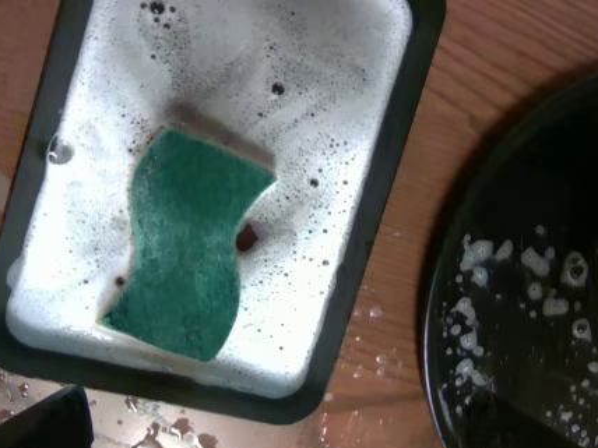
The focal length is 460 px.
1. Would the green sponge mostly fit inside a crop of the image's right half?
No
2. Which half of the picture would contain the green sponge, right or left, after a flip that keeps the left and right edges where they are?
Left
